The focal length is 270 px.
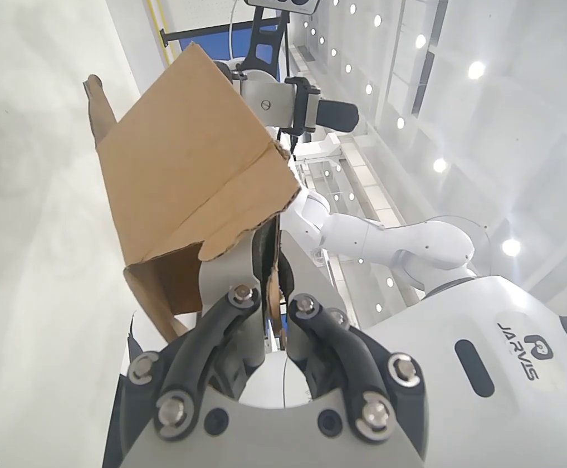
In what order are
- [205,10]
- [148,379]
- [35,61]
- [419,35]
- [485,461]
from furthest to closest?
[419,35], [205,10], [485,461], [35,61], [148,379]

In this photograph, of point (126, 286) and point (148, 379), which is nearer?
point (148, 379)

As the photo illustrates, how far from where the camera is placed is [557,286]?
336.3cm

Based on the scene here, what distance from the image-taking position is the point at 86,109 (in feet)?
1.026

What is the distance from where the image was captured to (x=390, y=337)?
0.412 metres

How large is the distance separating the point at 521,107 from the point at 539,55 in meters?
0.610

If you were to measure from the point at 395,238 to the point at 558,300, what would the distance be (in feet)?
14.789

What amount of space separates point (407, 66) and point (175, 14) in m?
4.472

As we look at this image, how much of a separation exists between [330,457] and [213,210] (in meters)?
0.081

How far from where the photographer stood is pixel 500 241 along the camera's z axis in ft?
13.229

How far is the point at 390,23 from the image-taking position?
5072 millimetres

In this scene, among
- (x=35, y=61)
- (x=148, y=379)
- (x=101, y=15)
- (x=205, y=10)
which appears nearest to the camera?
(x=148, y=379)

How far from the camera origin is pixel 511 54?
3.278 metres

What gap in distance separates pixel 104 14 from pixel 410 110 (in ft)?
19.608

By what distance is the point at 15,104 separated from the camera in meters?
0.211

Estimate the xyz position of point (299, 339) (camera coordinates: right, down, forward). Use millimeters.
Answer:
(5, 35, 88)

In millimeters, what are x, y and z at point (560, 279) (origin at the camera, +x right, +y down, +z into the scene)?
(3600, 594, 3313)

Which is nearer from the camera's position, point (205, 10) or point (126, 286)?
point (126, 286)

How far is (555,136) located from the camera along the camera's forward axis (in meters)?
3.049

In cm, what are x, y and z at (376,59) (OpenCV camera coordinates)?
(204.0, -379.9, 573.4)

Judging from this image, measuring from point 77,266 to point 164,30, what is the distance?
3019 millimetres

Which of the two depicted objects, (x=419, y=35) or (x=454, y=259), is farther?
(x=419, y=35)

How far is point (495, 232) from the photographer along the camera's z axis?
4.096 metres
